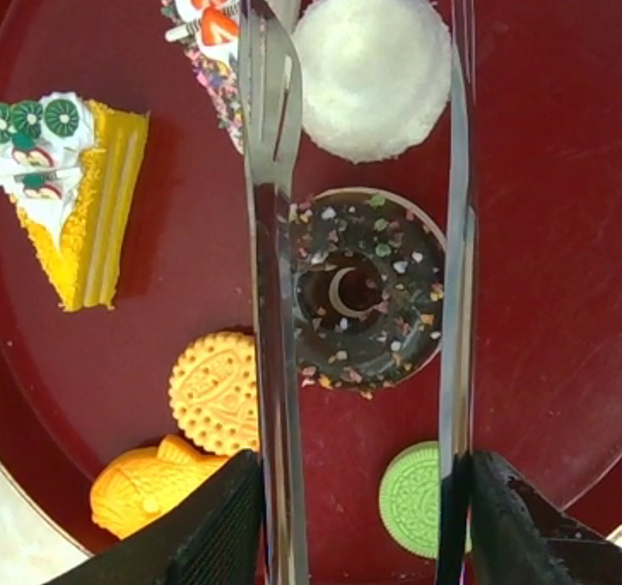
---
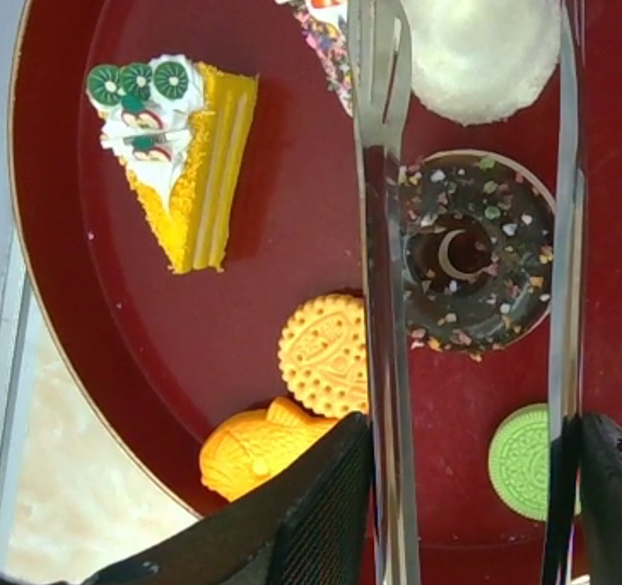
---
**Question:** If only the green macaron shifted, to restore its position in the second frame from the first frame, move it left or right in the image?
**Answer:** Right.

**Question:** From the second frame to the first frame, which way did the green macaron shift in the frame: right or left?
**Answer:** Left.

